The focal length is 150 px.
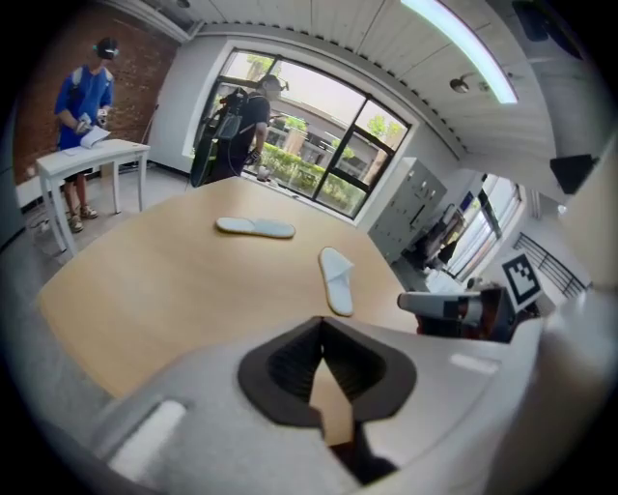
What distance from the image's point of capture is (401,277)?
8.149 ft

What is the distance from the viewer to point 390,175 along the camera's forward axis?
2028 mm

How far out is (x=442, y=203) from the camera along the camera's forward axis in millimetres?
2139

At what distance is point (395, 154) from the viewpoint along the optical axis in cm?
204.5

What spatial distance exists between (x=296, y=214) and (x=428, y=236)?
112.25 inches

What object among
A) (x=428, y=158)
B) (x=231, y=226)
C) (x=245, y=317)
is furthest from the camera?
(x=428, y=158)

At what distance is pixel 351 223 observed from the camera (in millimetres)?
2519

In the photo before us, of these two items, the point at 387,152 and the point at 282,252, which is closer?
the point at 282,252

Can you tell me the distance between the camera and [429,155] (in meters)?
1.81

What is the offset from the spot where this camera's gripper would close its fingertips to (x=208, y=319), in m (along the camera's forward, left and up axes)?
(0.078, 0.180, -0.066)

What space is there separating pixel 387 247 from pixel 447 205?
154.3cm

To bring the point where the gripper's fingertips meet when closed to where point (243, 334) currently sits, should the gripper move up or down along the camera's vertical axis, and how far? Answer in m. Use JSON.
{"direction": "down", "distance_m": 0.092}

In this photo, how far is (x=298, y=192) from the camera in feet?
8.14

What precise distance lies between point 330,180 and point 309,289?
238.4cm

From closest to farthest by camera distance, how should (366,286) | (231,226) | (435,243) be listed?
(231,226) < (366,286) < (435,243)

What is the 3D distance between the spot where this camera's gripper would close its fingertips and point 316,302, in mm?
232

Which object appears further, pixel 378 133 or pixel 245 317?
pixel 378 133

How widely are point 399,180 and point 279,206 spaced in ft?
6.27

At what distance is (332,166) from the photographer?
2.21 m

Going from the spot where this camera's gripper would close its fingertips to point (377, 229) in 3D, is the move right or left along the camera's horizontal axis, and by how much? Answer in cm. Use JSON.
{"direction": "right", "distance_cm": 94.4}

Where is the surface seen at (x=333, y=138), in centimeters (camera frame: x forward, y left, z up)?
(201.4, -30.1, 170.8)

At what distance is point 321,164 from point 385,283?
2.28 meters

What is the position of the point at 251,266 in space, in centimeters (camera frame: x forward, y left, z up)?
(32.2, 14.8, -4.9)

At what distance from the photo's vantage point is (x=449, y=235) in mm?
2161

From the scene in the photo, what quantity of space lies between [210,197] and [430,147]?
3.00m

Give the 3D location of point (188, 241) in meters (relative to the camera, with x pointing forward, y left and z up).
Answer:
(0.279, 0.296, 0.009)

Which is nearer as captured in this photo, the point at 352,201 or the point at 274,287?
the point at 274,287
